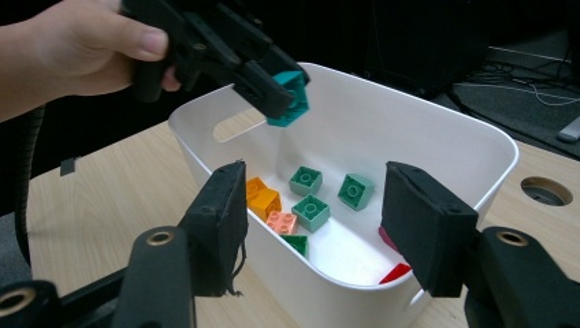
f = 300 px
If I'm looking through this camera, how far away is pixel column 298, row 73 (centimeters)?
Answer: 22.6 cm
Give the 3D distance separating pixel column 467, row 145 and pixel column 350, row 133. Report lengths in centimeters.
Answer: 13.1 cm
Depth reading at pixel column 193, row 62 (centimeters)?
Answer: 17.8 cm
